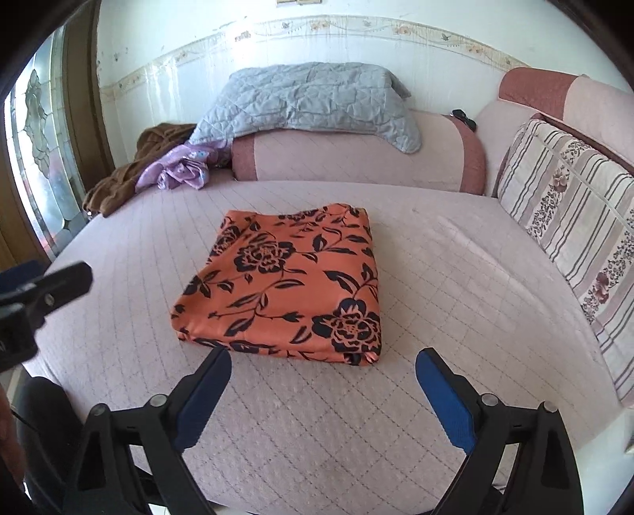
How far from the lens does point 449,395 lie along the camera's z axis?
76 millimetres

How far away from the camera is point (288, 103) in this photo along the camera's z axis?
505mm

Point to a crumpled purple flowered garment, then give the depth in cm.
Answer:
[178, 168], 57.4 cm

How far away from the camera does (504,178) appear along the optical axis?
21.10 inches

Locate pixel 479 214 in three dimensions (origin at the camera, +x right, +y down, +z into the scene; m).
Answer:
(0.401, -0.162, 0.511)

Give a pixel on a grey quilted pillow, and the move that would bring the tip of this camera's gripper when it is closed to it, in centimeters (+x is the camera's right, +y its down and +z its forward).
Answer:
(309, 99), offset (-3.0, -48.8, 36.9)

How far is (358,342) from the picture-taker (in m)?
0.228

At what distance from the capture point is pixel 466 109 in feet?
2.160

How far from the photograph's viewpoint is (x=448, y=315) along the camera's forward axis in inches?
11.53

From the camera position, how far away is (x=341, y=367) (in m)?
0.247

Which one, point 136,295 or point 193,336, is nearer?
point 193,336

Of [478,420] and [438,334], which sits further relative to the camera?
[438,334]

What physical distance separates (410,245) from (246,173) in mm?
533

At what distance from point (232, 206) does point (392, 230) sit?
1.167 feet

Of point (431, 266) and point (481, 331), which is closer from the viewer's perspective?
point (481, 331)

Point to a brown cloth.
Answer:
[119, 178]

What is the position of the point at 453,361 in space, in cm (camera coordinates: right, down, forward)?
(15.5, 9.7, 24.5)

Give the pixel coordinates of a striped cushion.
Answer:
(575, 222)

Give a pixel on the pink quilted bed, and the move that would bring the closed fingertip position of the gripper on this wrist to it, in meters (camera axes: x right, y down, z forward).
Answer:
(456, 301), offset (0.191, -0.004, 0.181)

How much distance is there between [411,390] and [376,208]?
38.5 centimetres

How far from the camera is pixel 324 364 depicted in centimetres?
25.1
